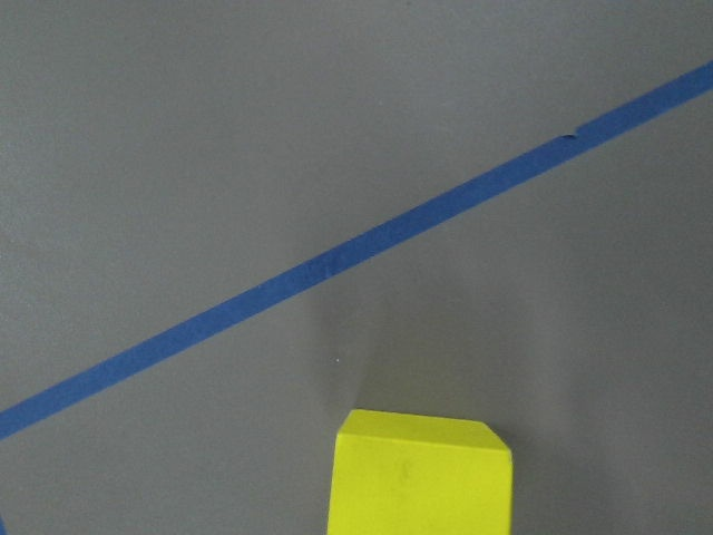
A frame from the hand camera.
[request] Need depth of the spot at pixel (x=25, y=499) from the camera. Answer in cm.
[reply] 20.2 cm from the camera.
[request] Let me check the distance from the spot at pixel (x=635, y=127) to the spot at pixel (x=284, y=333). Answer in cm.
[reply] ~15.8 cm
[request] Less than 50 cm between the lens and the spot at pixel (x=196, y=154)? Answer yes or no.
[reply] Yes
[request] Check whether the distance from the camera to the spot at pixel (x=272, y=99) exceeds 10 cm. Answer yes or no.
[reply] Yes
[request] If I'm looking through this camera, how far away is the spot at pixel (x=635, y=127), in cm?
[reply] Somewhere near 20.0 cm.
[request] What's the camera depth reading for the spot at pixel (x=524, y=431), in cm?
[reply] Its depth is about 19.0 cm.
